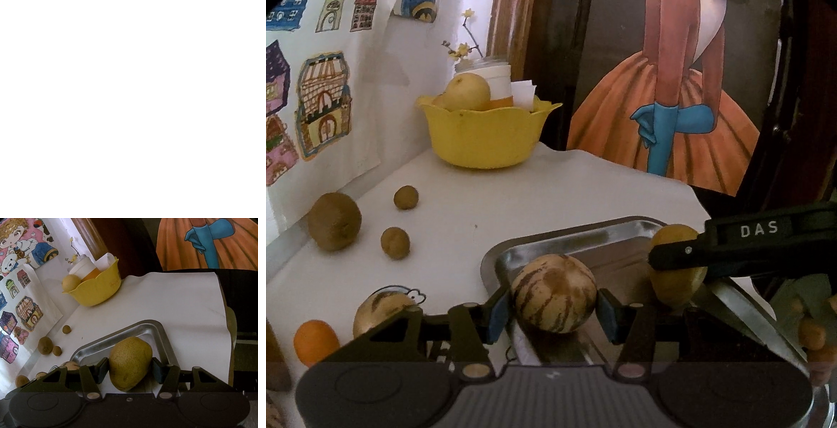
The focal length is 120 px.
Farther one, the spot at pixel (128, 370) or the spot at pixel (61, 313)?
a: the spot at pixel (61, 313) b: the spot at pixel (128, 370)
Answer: a: the spot at pixel (61, 313)
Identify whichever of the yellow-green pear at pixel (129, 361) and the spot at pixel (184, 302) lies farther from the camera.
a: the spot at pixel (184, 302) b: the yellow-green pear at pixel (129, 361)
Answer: a: the spot at pixel (184, 302)
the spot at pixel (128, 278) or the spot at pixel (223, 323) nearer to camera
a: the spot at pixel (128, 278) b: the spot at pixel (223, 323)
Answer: b: the spot at pixel (223, 323)
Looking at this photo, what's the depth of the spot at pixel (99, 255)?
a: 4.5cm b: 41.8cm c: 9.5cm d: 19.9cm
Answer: b: 41.8cm
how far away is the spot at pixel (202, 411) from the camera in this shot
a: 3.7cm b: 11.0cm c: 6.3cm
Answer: a: 3.7cm
